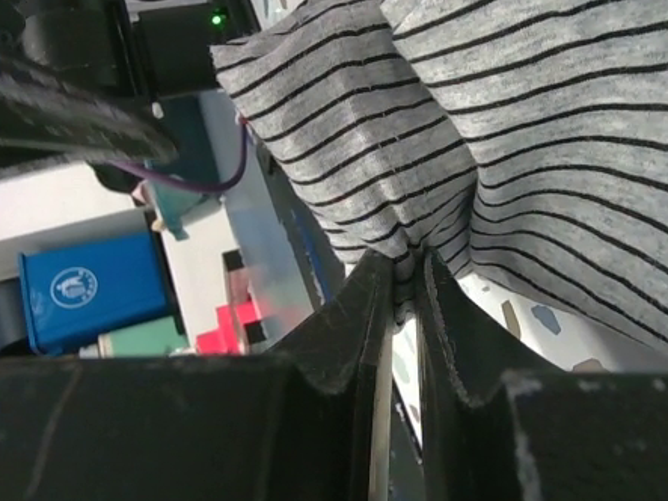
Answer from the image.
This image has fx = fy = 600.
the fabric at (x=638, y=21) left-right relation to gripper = Right
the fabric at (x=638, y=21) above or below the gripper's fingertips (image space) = Above
